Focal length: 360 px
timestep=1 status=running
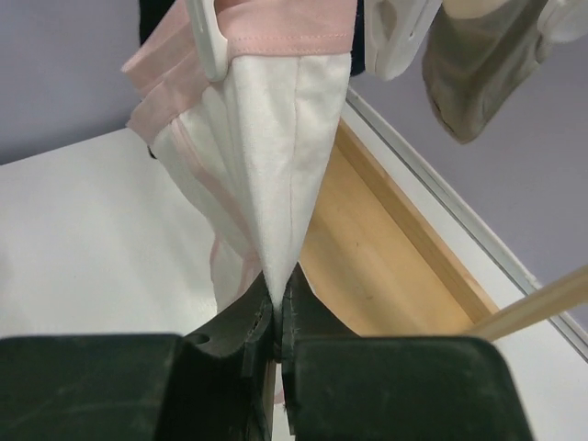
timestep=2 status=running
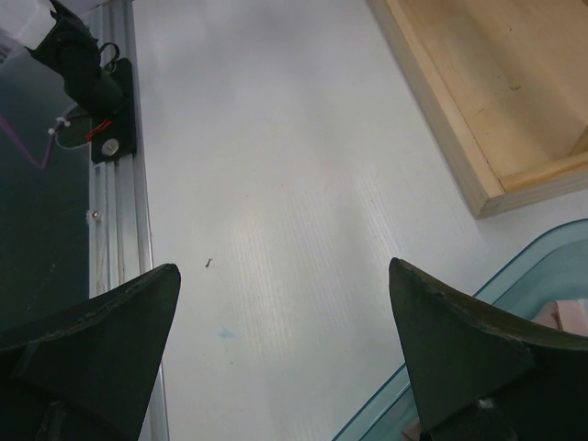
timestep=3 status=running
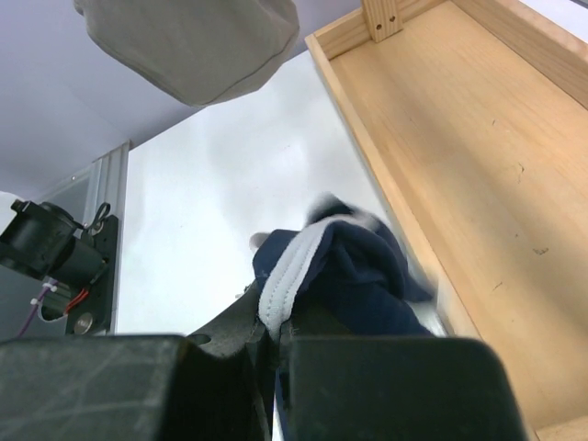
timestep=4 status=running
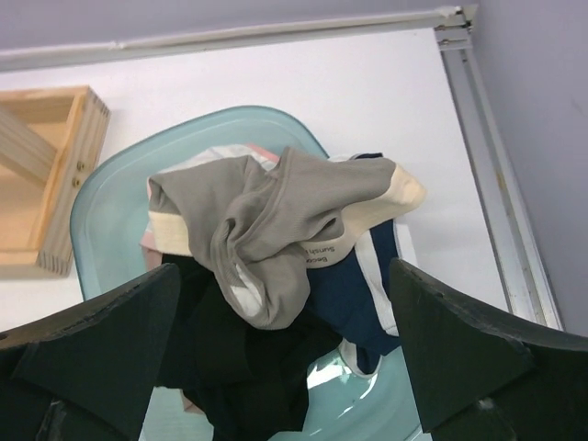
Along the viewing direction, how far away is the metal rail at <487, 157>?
44 cm
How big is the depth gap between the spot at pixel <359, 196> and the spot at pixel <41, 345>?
20 cm
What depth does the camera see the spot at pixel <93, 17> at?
53 cm
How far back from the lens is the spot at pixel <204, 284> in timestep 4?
30 cm
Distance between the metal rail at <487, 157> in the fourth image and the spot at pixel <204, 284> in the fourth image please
37 cm
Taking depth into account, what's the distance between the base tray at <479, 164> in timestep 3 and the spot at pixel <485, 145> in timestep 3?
3 cm
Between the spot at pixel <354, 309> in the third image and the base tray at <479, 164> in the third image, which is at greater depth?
the base tray at <479, 164> in the third image
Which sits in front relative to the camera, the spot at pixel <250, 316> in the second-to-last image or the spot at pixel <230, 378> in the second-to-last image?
the spot at pixel <230, 378> in the second-to-last image
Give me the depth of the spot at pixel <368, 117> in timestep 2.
44 cm
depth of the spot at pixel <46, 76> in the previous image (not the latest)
58 cm
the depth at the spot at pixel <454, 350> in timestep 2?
9 cm
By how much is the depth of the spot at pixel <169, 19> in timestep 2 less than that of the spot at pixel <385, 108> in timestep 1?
14 cm
